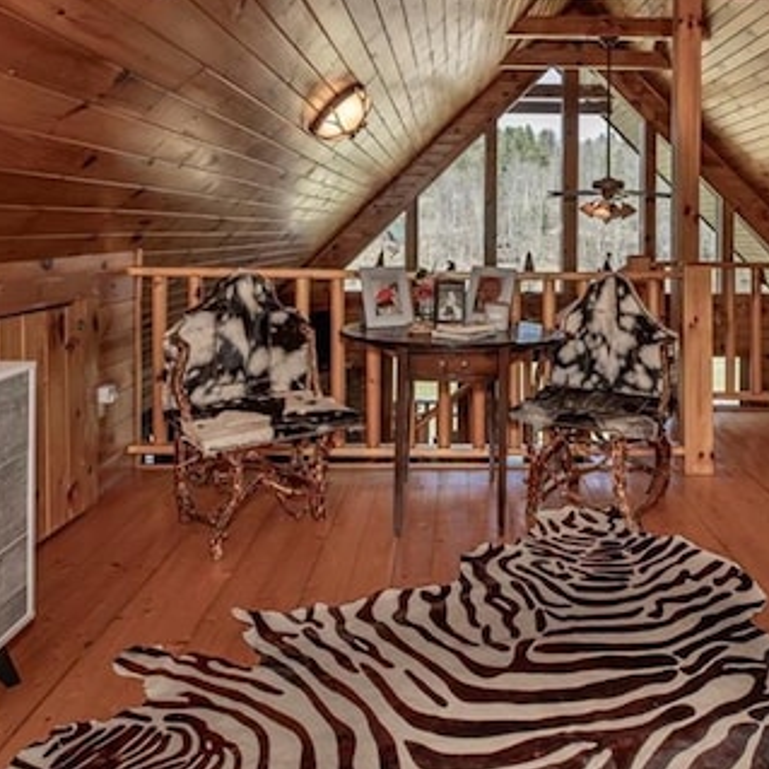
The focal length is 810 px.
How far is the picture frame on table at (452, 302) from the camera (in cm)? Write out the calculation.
Edges: (450, 273), (450, 324)
Actual size ~ 19.5 cm
Size in the image = 324 - 273 = 51 px
Distance from the camera = focal length * actual size / size in the image = 810 * 19.5 / 51 = 309.7 cm
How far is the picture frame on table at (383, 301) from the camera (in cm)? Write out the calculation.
Edges: (386, 266), (386, 329)
Actual size ~ 24.9 cm
Size in the image = 329 - 266 = 63 px
Distance from the camera = focal length * actual size / size in the image = 810 * 24.9 / 63 = 320.1 cm
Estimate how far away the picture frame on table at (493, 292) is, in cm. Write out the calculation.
Edges: (492, 266), (492, 323)
Actual size ~ 22.5 cm
Size in the image = 323 - 266 = 57 px
Distance from the camera = focal length * actual size / size in the image = 810 * 22.5 / 57 = 319.7 cm
